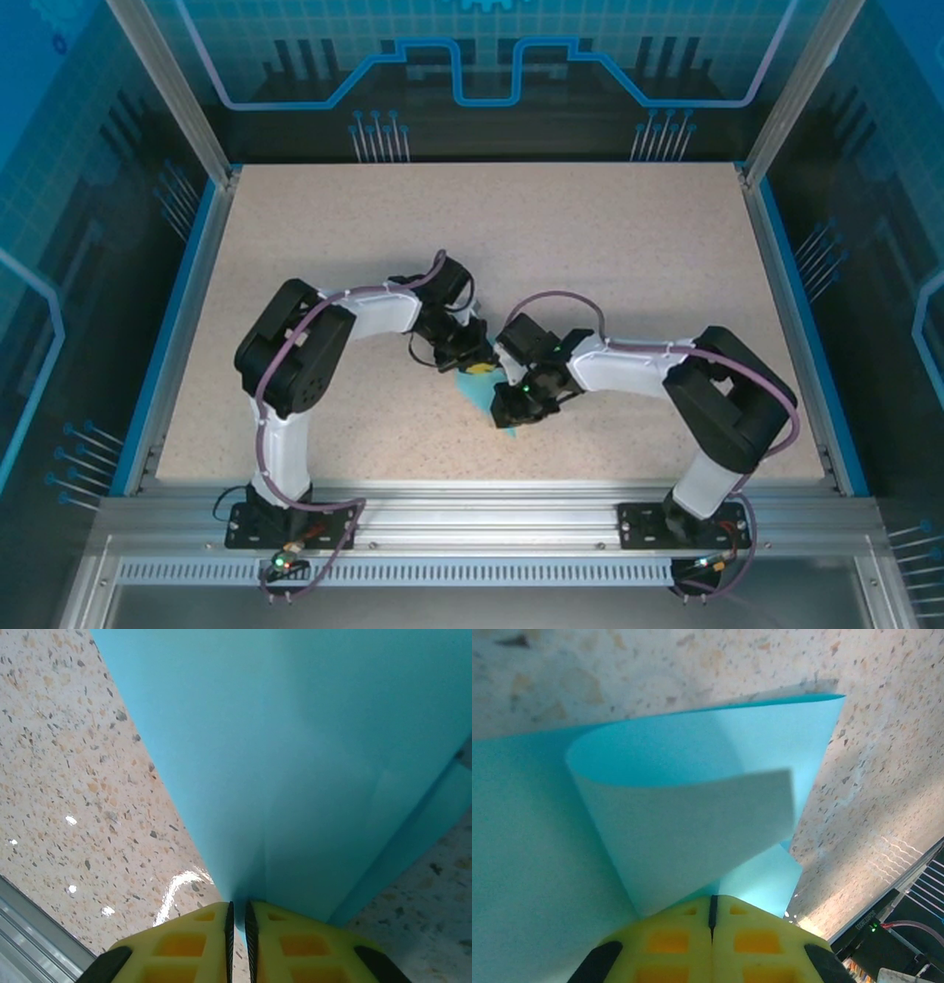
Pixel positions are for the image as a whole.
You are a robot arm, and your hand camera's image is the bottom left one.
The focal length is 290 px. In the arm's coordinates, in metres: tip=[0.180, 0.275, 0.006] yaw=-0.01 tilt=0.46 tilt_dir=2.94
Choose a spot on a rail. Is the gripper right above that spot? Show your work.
Rail: pixel (30, 938)
Spot straight below the gripper: (241, 915)
Offset right in the picture ≈ -0.162 m
Offset up in the picture ≈ -0.087 m
Picture right, in the arm's axes = (cos(yaw), sin(yaw)) = (cos(-0.01), sin(-0.01)) = (1.000, -0.010)
Picture up, in the arm's axes = (-sin(yaw), cos(yaw)) = (0.010, 1.000)
Move = offset right × picture right + offset up × picture up = -0.162 × (1.000, -0.010) + (-0.087) × (0.010, 1.000) = (-0.163, -0.085) m
Goal = tip + move = (0.180, 0.275) + (-0.163, -0.085) = (0.017, 0.190) m
Length of the move = √((-0.163)² + (-0.085)²) = 0.184 m
Lined up (within 0.02 m)? 0.184 ≥ 0.02, so no
